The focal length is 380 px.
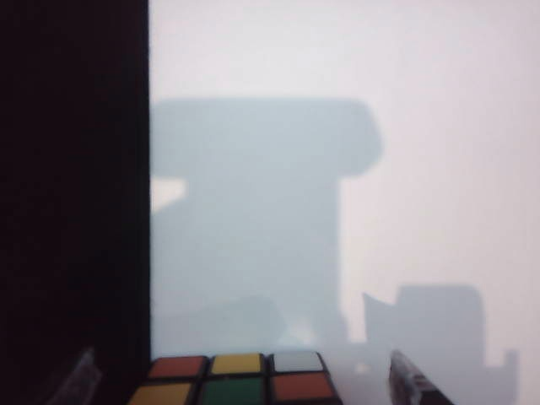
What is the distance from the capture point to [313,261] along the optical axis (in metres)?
0.14

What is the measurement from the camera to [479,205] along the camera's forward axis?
143mm

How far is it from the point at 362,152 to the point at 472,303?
0.07m

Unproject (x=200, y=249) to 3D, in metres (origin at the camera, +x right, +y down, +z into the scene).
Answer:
(-0.026, 0.017, 0.136)

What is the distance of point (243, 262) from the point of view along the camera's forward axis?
137 millimetres

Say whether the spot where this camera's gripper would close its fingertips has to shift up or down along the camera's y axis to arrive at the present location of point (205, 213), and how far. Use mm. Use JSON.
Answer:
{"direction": "up", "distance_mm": 33}

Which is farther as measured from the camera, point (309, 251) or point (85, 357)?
point (309, 251)

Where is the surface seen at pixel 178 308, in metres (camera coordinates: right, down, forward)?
(-0.034, 0.037, 0.135)

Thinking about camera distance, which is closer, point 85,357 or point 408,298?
point 85,357

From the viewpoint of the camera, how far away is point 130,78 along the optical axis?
0.435 ft

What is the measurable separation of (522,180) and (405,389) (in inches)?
3.67

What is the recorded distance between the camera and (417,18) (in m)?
0.14

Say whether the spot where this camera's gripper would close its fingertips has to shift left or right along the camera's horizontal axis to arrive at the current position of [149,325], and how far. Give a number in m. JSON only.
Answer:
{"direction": "left", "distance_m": 0.034}

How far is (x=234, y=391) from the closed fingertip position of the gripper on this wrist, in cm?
1.8

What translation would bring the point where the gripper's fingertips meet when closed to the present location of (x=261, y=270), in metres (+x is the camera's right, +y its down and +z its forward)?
(0.004, -0.012, 0.041)

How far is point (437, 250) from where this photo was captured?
0.14 meters

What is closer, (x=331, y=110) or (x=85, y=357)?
(x=85, y=357)

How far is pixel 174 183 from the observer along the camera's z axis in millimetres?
135

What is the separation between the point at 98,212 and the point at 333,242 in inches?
3.24

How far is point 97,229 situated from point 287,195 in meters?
0.07

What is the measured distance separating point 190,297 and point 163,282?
11mm

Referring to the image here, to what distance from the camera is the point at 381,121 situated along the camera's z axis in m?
0.14

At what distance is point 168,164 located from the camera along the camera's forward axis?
0.443 ft

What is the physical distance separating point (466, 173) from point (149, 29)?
4.92 inches

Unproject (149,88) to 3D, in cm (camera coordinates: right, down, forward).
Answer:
(-4.4, -3.9, 13.4)
